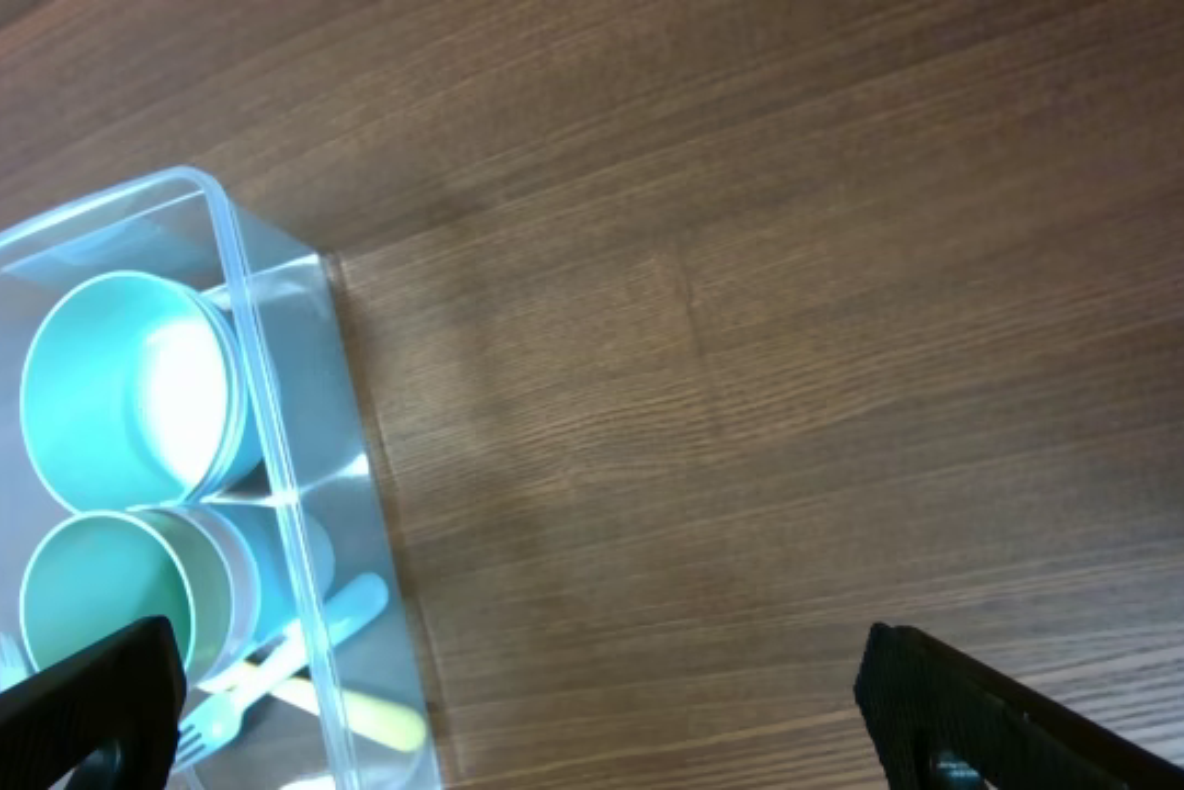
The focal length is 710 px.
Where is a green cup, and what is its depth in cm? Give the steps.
Pixel: (123, 567)
Edges: (23, 583), (233, 601)
Apparent span = sqrt((233 - 23)^2 + (601 - 583)^2) = 211 px
Real span: about 7.9 cm
Depth = focal length * real span / apparent span = 710 * 7.9 / 211 = 26.6 cm
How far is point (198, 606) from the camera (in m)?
0.256
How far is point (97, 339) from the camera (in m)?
0.359
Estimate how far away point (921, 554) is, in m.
0.302
